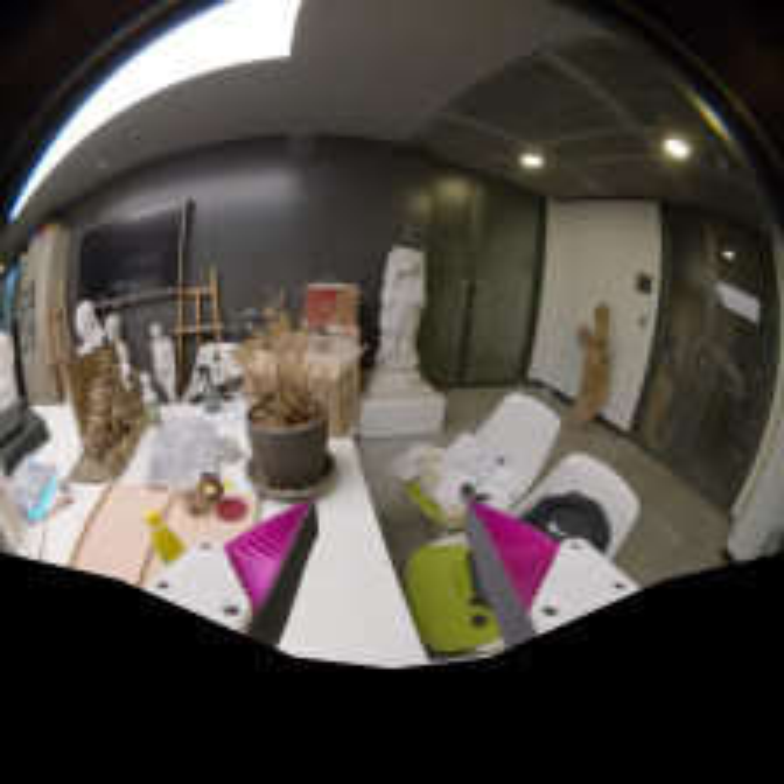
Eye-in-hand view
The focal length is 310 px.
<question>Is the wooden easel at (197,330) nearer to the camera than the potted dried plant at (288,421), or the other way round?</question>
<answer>The potted dried plant is closest.</answer>
